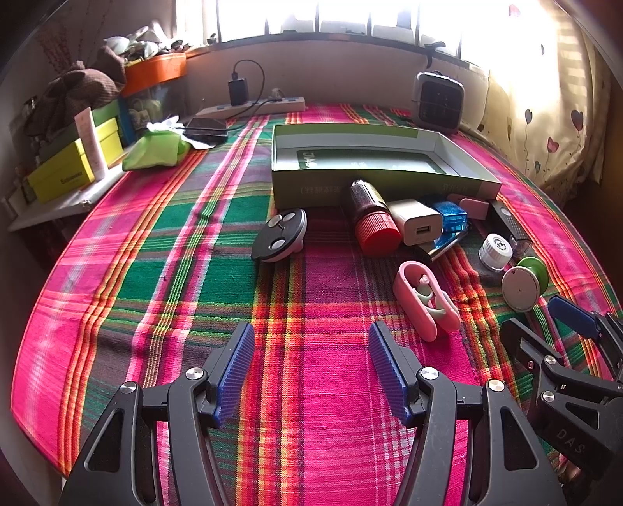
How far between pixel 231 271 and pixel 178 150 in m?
0.232

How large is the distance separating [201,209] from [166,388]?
0.171 m

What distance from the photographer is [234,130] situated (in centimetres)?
36.5

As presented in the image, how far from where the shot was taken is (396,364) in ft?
0.257

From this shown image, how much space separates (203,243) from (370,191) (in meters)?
0.128

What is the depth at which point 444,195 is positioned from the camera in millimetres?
194

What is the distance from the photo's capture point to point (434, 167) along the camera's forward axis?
0.264 metres

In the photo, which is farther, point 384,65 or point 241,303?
point 384,65

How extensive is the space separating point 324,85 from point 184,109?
417 millimetres

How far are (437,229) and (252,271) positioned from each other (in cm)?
13.0

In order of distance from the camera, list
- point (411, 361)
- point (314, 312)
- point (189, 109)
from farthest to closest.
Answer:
point (189, 109)
point (314, 312)
point (411, 361)

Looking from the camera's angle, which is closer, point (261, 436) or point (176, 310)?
point (261, 436)

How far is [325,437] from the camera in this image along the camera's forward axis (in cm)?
8.8

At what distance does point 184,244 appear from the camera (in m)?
0.170

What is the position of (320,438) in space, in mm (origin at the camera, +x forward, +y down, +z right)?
(87, 78, 4)

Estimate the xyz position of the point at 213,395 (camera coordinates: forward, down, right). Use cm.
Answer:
(6.5, 4.2, -3.2)

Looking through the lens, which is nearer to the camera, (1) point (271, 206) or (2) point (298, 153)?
(1) point (271, 206)

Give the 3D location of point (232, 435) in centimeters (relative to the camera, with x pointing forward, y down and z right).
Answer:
(8.6, 7.9, -3.6)

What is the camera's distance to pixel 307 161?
254 millimetres

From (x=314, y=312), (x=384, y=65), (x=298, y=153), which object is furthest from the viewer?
(x=384, y=65)

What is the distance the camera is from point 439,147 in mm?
284

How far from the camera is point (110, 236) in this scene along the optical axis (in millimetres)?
181

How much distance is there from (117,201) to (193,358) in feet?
0.833
